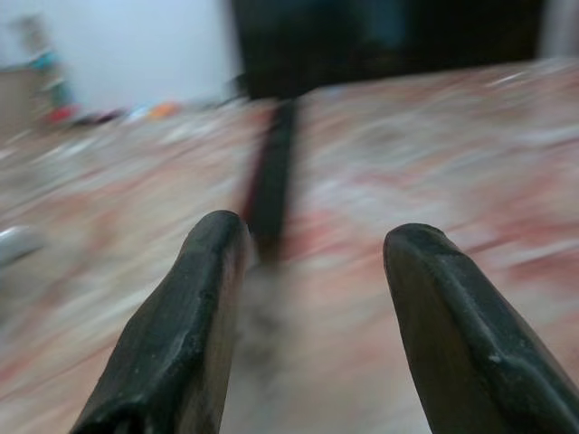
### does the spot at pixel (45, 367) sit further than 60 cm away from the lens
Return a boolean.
false

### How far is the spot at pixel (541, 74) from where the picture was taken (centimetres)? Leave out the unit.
86.9

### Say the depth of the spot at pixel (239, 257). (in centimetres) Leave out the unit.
9.2

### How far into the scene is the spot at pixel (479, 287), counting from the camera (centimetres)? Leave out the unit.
6.7

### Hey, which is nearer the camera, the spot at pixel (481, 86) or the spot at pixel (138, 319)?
spot at pixel (138, 319)

